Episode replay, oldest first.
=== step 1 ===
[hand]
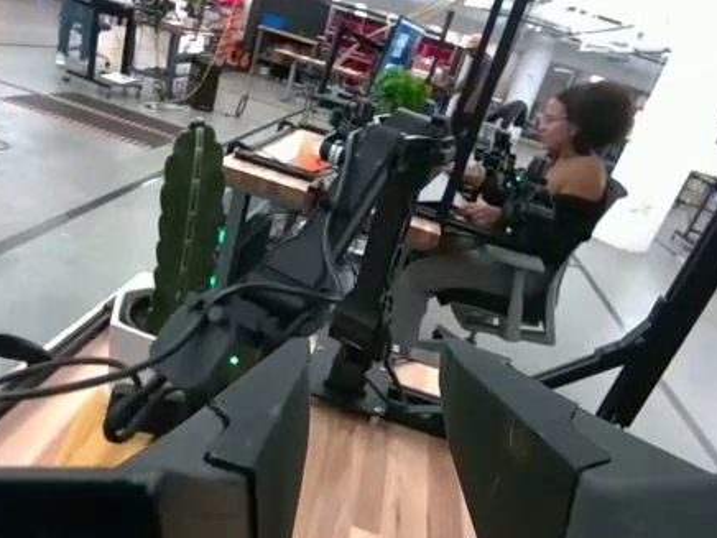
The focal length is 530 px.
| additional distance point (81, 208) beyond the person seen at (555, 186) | 1.37 m |
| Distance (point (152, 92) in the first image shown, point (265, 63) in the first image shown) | 1.31 m |
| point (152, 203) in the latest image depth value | 3.42 m |
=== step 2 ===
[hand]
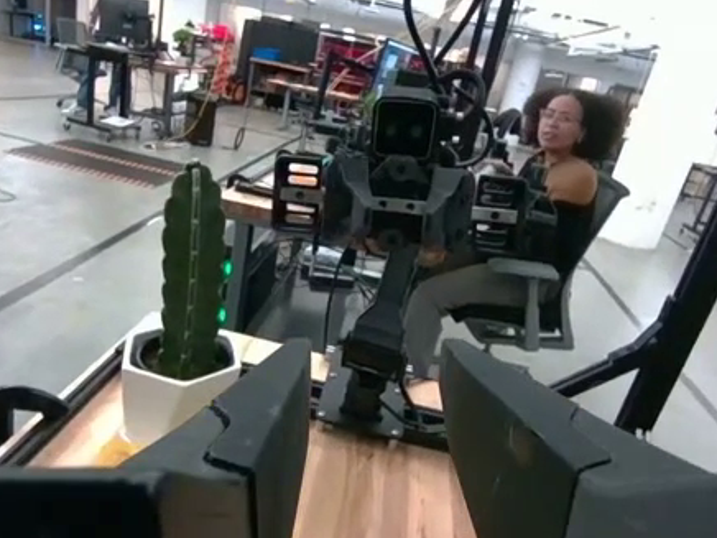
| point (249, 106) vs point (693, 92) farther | point (249, 106) |
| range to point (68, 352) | 2.17 m |
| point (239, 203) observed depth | 1.75 m |
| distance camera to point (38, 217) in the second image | 3.41 m |
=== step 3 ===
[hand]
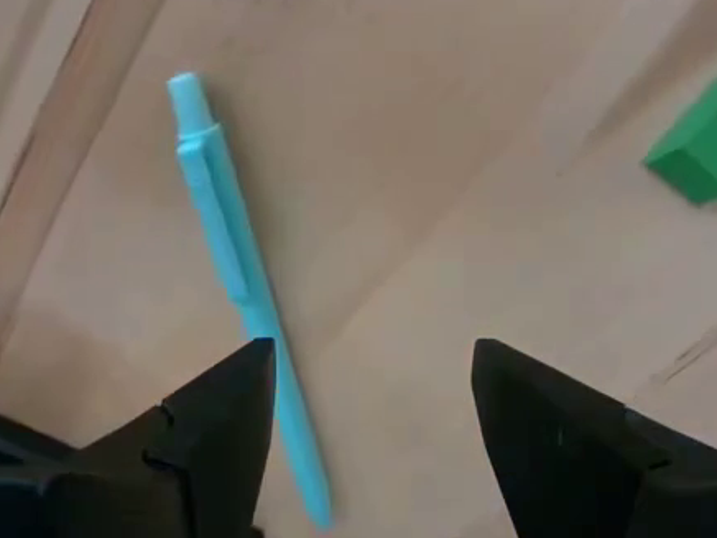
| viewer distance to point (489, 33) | 0.12 m |
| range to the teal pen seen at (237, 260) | 0.12 m |
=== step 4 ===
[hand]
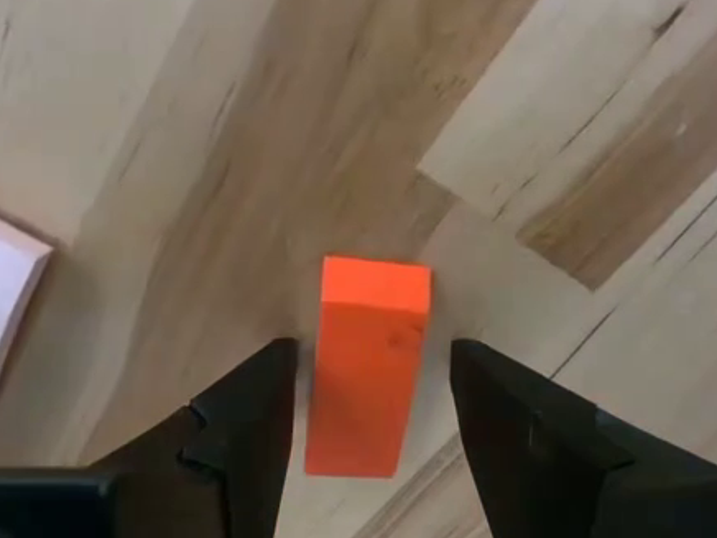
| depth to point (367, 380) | 0.10 m |
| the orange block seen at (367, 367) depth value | 0.10 m |
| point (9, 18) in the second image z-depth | 5.59 m |
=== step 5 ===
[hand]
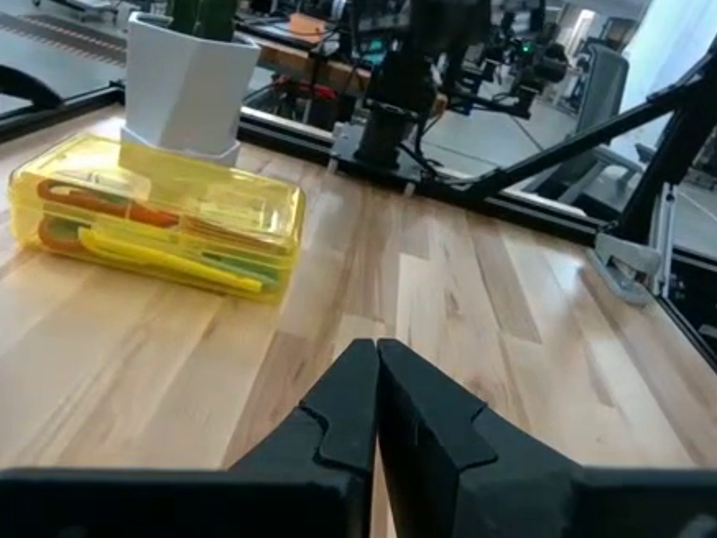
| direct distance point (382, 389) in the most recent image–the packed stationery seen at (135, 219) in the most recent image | 0.33 m |
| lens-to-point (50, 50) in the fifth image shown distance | 3.85 m |
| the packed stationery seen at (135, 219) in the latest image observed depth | 0.37 m |
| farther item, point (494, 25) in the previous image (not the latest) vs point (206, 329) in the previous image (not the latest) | point (206, 329) in the previous image (not the latest) |
